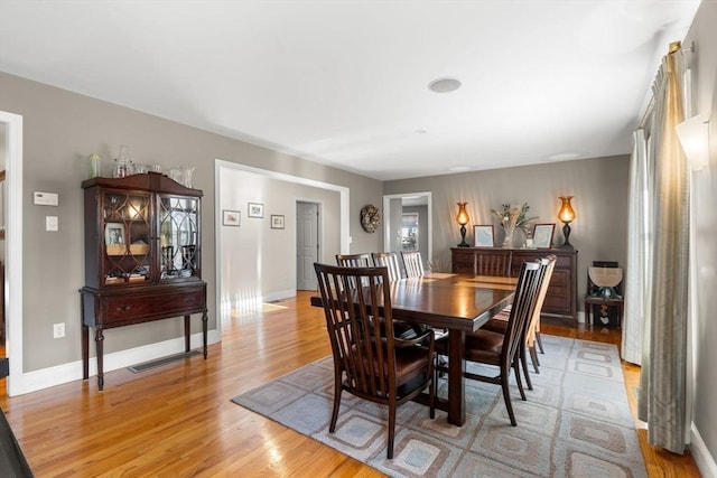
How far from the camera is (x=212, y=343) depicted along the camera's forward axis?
12.2ft

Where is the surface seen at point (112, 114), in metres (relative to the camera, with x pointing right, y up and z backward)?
(-2.13, 1.08, -3.04)

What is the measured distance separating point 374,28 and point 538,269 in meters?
1.69

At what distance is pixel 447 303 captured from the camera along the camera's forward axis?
7.12ft

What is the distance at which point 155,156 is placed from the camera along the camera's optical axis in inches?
131

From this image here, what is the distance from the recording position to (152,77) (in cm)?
256

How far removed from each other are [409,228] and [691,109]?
9.15 meters

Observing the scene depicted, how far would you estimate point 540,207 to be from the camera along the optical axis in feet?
17.3

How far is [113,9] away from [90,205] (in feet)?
5.33

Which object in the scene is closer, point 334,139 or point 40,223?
point 40,223

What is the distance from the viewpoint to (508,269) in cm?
470

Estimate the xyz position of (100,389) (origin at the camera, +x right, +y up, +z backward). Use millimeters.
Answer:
(-1939, -1127, -2645)

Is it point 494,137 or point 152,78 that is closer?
point 152,78

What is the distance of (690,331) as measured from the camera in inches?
77.1

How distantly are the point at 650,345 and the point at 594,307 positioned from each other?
3097 millimetres

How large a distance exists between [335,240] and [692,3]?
6.31 meters

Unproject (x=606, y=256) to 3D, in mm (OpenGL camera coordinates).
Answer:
(3427, -248, -4863)

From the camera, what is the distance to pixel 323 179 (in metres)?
5.40

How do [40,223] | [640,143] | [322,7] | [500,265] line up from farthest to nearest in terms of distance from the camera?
[500,265], [640,143], [40,223], [322,7]

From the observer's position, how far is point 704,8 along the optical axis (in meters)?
1.68

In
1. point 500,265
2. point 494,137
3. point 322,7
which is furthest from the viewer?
point 500,265

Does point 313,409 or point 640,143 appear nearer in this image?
point 313,409

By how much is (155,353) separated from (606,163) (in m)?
5.92
